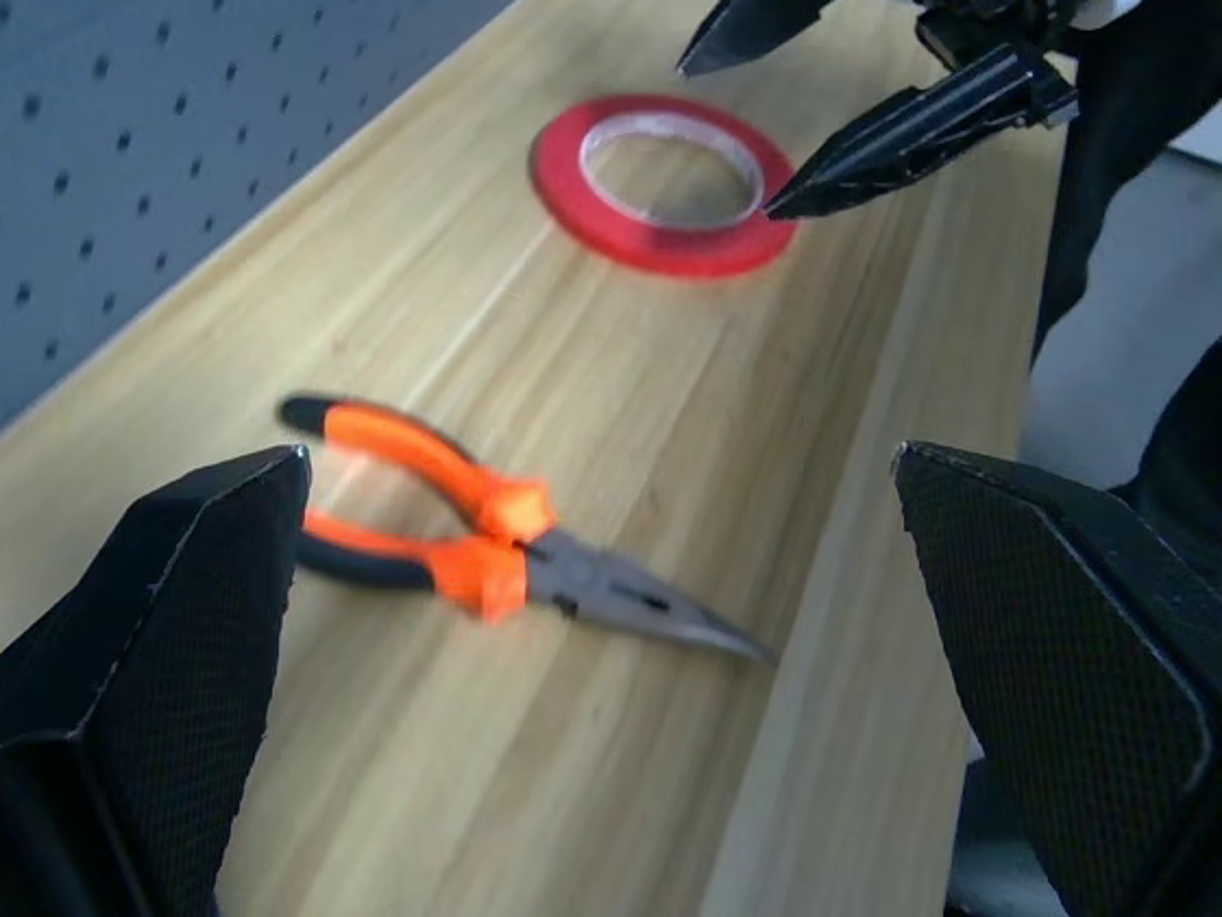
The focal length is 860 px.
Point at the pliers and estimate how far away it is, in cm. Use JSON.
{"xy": [517, 558], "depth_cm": 23.9}
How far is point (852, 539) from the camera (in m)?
0.270
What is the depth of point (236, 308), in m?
0.303
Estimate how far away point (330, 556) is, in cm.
24.0
